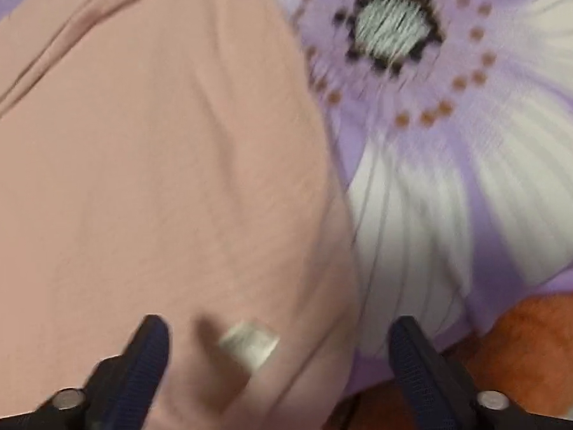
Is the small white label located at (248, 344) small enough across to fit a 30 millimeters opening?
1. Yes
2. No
1
